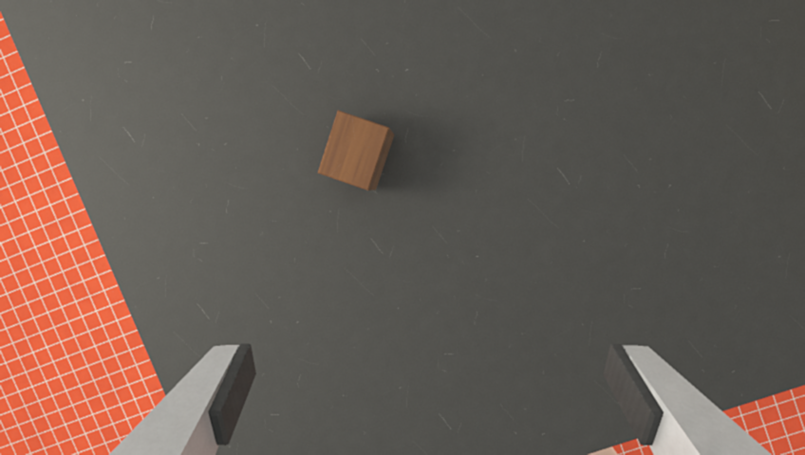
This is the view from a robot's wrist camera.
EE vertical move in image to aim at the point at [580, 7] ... Up
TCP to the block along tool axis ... 30.0 centimeters
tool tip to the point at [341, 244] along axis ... 32.2 centimeters
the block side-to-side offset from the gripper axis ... 4.3 centimeters left
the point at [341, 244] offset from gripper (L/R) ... 6.3 centimeters left
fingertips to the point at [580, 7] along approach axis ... 38.6 centimeters
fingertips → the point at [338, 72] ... 38.4 centimeters
